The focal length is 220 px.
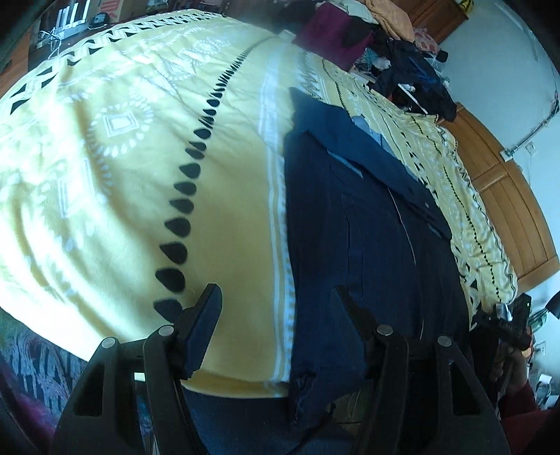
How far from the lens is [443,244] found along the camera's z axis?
444 millimetres

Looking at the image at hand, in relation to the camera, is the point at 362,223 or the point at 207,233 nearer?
the point at 207,233

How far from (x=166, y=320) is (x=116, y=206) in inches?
3.27

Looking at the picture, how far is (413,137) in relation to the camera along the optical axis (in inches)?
36.25

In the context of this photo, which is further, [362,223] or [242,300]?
[362,223]

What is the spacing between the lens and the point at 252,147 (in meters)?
0.217

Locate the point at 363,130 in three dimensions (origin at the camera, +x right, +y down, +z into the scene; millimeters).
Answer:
(231, -284, 509)

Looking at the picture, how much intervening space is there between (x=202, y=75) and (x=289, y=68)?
382 millimetres

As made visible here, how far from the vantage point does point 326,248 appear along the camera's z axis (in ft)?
0.653

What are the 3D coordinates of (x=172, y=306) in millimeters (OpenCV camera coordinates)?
(-63, 42, 110)

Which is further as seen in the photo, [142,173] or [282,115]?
[282,115]

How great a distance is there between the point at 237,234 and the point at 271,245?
0.090 ft

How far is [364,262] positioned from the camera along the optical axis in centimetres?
22.1

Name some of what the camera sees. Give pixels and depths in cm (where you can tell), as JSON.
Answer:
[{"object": "yellow patterned bedspread", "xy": [140, 158], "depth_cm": 14.5}, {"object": "wooden wardrobe", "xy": [504, 182]}, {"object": "dark navy garment", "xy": [368, 224], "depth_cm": 25.8}]

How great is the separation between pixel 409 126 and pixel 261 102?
3.987 feet

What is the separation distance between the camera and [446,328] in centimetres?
28.4

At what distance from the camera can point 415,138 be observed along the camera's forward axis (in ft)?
3.069

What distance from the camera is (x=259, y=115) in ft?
0.925
